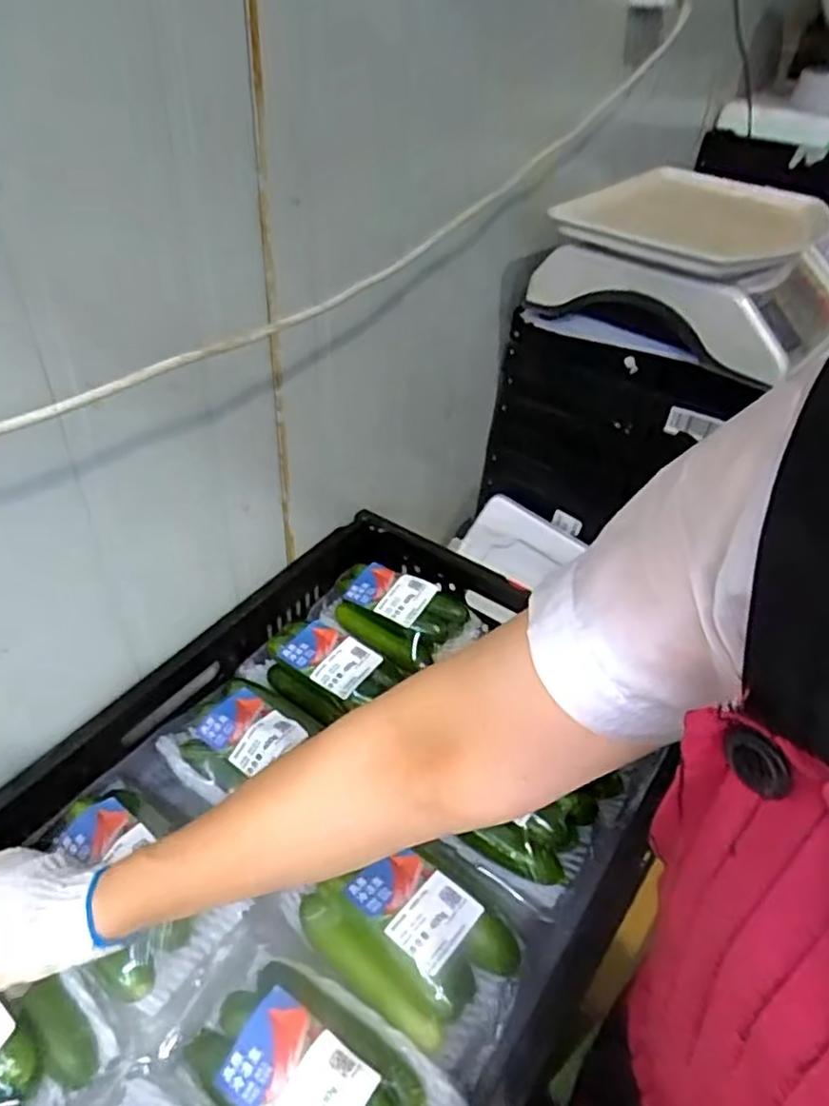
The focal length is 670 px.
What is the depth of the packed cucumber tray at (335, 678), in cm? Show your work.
Edges: (275, 635), (370, 701)
Actual size: about 10.7 cm
Size in the image = sqrt((370 - 275)^2 + (701 - 635)^2) = 116 px
Depth = focal length * actual size / size in the image = 670 * 10.7 / 116 = 61.8 cm
